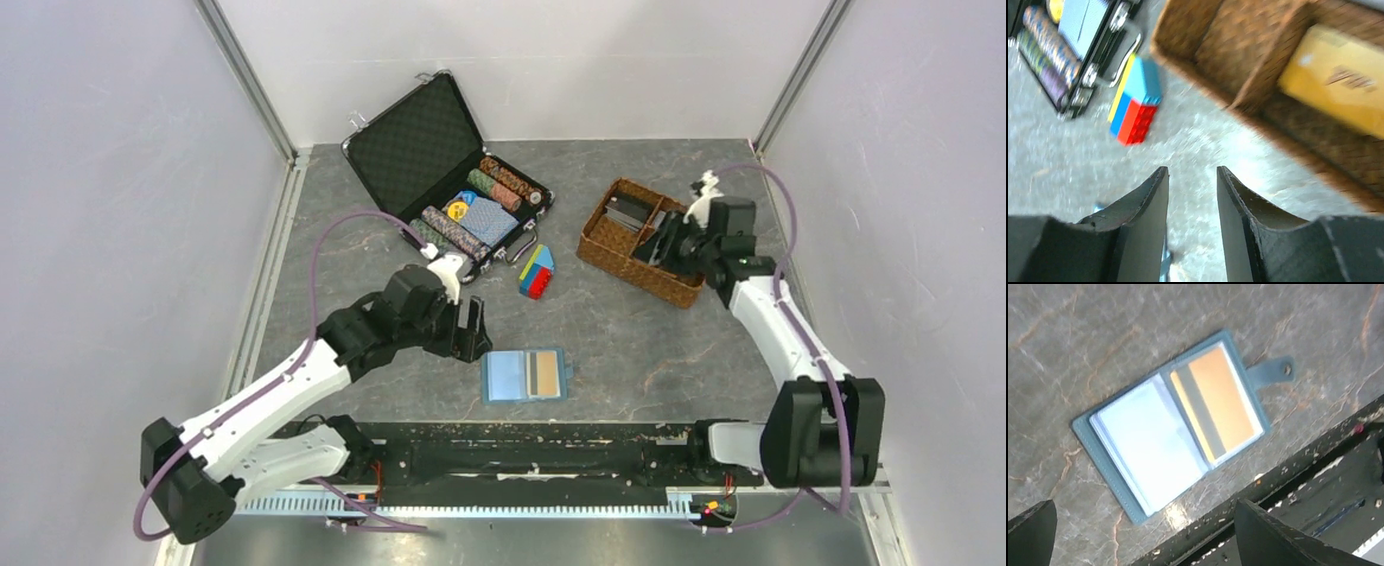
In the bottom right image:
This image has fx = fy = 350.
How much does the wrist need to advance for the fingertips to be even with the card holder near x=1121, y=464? 9.5 cm
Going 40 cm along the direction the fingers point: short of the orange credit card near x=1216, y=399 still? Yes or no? No
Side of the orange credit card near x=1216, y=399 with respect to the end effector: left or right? Right
